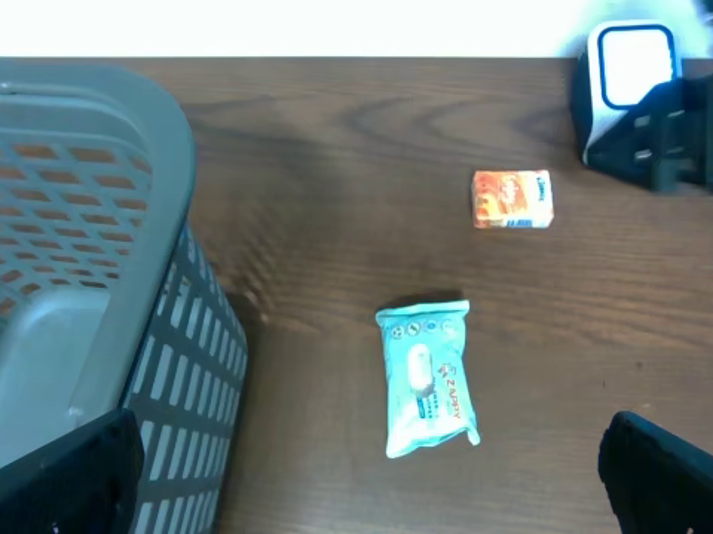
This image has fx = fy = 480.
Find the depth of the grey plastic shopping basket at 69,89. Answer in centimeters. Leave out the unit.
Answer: 22.3
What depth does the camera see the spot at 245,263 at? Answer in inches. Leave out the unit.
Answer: 19.6
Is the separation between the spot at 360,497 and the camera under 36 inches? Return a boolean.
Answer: True
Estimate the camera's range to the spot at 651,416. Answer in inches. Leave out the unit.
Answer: 16.0
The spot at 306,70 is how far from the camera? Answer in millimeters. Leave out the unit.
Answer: 596
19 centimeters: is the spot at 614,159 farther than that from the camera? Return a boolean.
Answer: True
